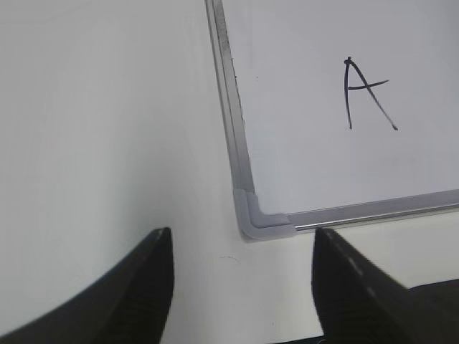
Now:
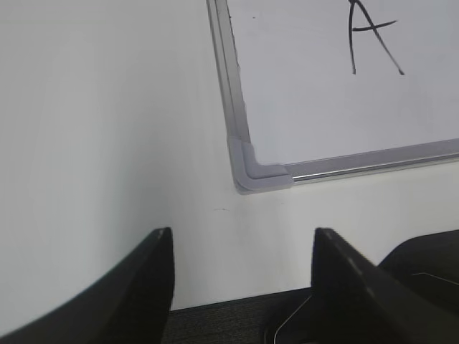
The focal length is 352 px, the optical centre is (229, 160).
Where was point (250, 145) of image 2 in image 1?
[254, 196]
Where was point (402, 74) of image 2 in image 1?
[396, 129]
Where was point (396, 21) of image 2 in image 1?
[388, 80]
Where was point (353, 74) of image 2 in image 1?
[350, 129]
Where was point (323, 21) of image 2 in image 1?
[320, 81]
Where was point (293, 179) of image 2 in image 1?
[296, 228]
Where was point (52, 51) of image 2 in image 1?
[74, 108]
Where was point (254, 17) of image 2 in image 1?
[257, 77]
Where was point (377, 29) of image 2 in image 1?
[371, 88]
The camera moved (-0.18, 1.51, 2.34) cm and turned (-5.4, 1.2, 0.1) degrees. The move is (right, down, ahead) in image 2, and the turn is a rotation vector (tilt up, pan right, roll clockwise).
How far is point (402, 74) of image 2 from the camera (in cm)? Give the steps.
Match in image 1: (396, 129)
Lens distortion: small
Without the rotation = (396, 129) rotated by (5.4, -1.2, -0.1) degrees = (389, 95)
Shift in y = 95 − 74 = 21 px
Pixels from centre = 95 − 160 = -65 px
Depth = (focal length × move down − pixels from centre × move ahead) / shift = (352 × 1.51 − (-65) × 2.34) / 21 = (531.52 − (-152.1)) / 21 = 683.62 / 21 = 32.6 cm
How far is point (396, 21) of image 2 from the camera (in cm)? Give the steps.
Match in image 1: (388, 80)
Lens distortion: small
Without the rotation = (388, 80) rotated by (5.4, -1.2, -0.1) degrees = (383, 45)
Shift in y = 45 − 21 = 24 px
Pixels from centre = 45 − 160 = -115 px
Depth = (focal length × move down − pixels from centre × move ahead) / shift = (352 × 1.51 − (-115) × 2.34) / 24 = (531.52 − (-269.1)) / 24 = 800.62 / 24 = 33.4 cm
